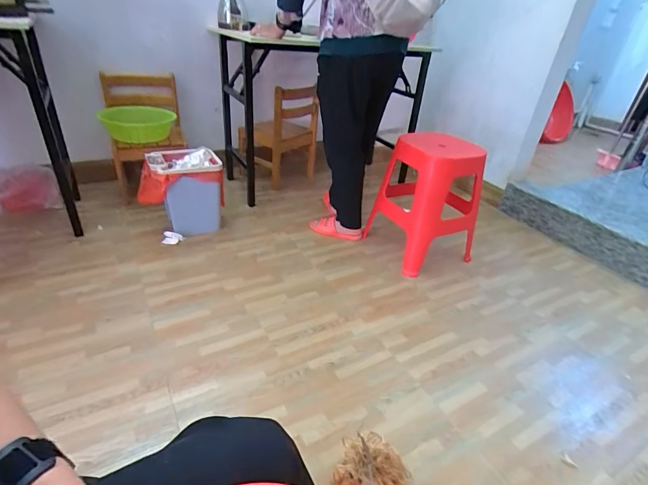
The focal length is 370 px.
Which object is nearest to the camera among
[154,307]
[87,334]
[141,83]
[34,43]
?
[87,334]

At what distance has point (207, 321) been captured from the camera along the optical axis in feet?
3.90

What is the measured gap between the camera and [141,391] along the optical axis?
929mm

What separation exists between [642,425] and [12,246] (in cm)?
212.8

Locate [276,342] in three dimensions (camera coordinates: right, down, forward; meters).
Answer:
(-0.142, 0.300, 1.117)

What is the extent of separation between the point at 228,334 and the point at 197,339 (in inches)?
3.65

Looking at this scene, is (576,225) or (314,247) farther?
(576,225)

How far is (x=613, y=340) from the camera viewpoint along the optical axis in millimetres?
1271

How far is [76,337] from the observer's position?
1.06 metres

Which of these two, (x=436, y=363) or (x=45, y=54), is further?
(x=45, y=54)

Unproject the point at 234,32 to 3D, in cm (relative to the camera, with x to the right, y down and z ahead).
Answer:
(-41.6, -97.3, 172.0)

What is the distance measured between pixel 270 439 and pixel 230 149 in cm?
198.3

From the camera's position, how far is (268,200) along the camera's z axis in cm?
199.5

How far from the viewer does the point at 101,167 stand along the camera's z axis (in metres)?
1.82

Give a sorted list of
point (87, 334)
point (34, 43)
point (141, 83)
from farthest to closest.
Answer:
point (141, 83) → point (34, 43) → point (87, 334)

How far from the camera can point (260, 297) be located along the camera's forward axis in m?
1.30

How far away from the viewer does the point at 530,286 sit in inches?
59.45

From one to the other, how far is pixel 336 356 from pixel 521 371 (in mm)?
544

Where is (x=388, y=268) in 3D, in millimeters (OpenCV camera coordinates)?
(264, 105, 1515)

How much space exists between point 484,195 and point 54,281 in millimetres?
2181

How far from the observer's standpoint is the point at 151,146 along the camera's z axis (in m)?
1.67

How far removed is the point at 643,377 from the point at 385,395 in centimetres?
82.7

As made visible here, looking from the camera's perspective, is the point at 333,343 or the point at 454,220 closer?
the point at 333,343
